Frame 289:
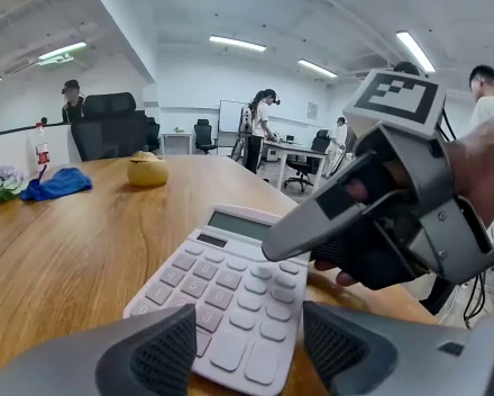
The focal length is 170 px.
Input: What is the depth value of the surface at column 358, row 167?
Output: Roughly 0.10 m.
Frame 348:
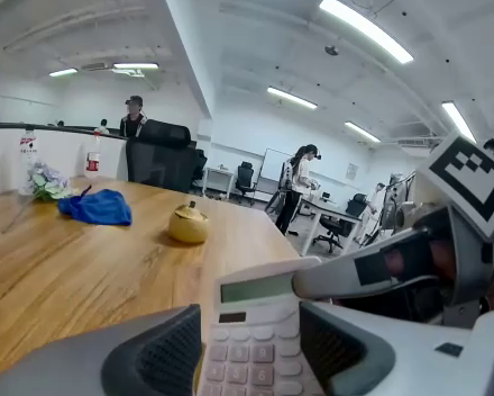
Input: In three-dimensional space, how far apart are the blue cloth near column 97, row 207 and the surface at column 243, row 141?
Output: Roughly 4.79 m.
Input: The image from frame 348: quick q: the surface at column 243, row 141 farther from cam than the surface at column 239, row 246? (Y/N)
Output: Y.
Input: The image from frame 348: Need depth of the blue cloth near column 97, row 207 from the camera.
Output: Roughly 0.35 m.
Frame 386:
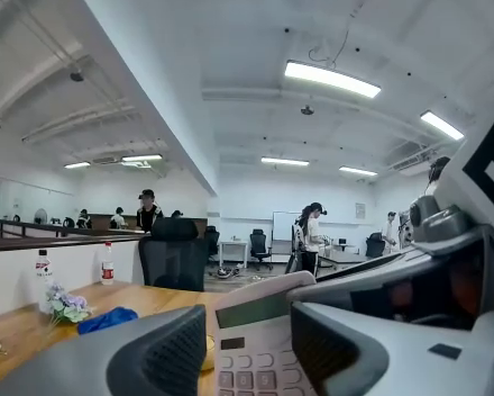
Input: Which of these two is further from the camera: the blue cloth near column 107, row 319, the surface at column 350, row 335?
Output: The blue cloth near column 107, row 319.
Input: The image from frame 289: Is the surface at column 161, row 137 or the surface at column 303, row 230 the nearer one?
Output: The surface at column 303, row 230.
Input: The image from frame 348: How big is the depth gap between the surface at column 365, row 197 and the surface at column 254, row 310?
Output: Roughly 2.64 m.
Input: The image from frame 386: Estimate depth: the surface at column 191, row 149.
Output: Roughly 2.51 m.
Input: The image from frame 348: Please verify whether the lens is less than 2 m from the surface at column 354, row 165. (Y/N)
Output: N.
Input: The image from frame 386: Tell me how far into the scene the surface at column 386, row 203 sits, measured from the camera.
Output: Roughly 4.64 m.
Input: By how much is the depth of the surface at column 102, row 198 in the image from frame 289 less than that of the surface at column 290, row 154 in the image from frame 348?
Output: 4.74 m.
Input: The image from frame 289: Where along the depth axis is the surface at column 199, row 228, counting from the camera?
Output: Roughly 0.17 m.
